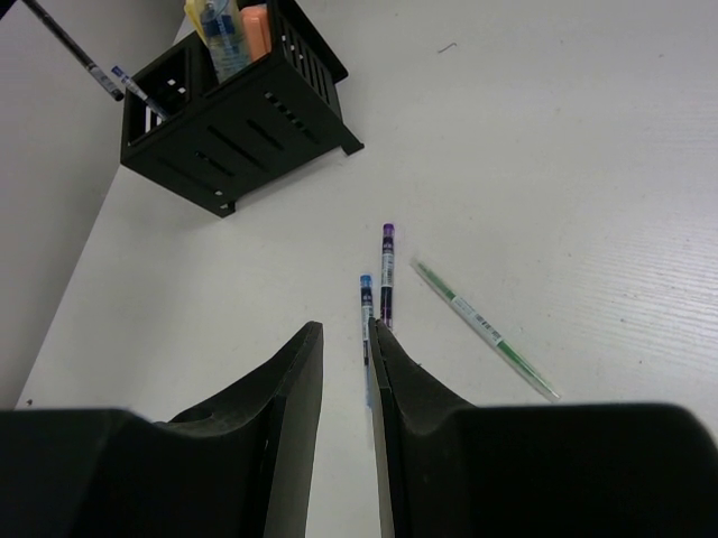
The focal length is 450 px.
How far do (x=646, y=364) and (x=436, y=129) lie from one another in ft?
0.833

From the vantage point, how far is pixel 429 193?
38.9 centimetres

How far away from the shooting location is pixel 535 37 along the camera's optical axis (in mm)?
385

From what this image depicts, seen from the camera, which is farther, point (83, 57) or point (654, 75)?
point (83, 57)

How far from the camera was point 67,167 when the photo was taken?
64.8 cm

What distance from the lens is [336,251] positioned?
41.8cm

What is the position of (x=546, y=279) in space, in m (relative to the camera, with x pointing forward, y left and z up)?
(0.322, -0.135, -0.005)

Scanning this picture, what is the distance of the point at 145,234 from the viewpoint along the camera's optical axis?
56.9cm

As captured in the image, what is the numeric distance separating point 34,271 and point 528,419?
76.3cm

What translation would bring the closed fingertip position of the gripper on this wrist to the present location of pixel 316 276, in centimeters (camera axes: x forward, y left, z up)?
(27.0, 3.7, 1.6)

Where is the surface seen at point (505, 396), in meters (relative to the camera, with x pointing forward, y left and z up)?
(0.312, -0.102, -0.087)

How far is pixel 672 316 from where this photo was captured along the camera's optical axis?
0.279 metres

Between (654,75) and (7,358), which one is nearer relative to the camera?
(654,75)

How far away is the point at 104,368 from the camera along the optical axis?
0.527 metres

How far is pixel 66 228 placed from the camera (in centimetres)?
65.5

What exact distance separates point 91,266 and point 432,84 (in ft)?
1.663

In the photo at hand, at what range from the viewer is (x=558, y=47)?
1.220ft

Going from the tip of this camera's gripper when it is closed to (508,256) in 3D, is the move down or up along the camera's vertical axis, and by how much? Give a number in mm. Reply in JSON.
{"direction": "up", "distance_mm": 32}

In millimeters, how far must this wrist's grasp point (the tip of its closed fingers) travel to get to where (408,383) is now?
61

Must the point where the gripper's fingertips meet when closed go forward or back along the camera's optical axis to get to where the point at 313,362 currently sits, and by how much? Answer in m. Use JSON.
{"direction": "back", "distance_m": 0.035}

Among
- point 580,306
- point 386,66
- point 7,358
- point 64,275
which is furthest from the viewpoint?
point 64,275

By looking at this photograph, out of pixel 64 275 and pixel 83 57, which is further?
pixel 64 275

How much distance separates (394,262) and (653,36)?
26.6 cm

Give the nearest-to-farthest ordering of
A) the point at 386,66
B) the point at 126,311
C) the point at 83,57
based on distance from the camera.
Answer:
the point at 83,57
the point at 386,66
the point at 126,311

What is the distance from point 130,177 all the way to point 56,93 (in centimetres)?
16.1

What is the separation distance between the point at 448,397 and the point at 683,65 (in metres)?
0.367

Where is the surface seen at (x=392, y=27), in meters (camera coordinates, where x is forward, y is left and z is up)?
(0.470, -0.033, 0.262)
